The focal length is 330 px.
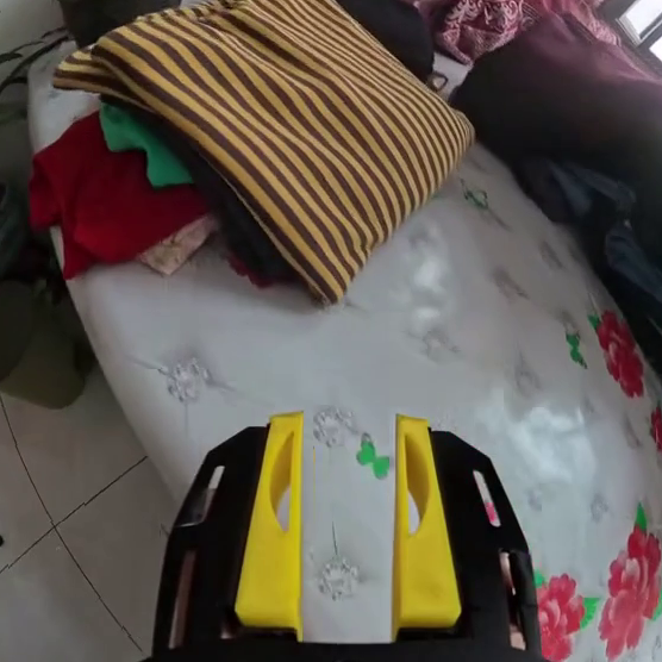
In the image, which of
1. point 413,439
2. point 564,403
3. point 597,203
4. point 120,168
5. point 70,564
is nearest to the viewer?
point 413,439

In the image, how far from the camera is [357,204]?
10.83 inches

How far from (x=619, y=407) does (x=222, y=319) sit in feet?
1.727

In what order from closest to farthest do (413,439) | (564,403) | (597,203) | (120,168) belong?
(413,439) < (120,168) < (564,403) < (597,203)

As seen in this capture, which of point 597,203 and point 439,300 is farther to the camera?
point 597,203

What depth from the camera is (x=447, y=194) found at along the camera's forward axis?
42.4 cm

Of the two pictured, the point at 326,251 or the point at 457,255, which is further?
the point at 457,255

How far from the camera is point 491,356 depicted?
1.091 ft

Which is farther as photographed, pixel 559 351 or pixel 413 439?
pixel 559 351

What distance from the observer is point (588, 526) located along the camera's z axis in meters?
0.275

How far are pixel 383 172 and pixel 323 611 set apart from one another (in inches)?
14.30

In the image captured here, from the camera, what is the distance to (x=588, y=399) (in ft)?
1.156

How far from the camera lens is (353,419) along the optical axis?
0.872 ft

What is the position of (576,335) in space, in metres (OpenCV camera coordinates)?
(0.337, -0.013, 0.392)

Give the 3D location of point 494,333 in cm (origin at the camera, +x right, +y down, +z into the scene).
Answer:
(18.0, -0.3, 34.7)

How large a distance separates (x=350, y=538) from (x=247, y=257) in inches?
9.67

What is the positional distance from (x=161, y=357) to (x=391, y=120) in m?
0.276

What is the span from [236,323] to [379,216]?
153 mm

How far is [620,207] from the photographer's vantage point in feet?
1.272

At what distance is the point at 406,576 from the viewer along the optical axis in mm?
56

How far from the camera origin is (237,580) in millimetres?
56

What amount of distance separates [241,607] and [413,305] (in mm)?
311

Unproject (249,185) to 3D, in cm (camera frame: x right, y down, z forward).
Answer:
(-5.5, -10.2, 22.2)
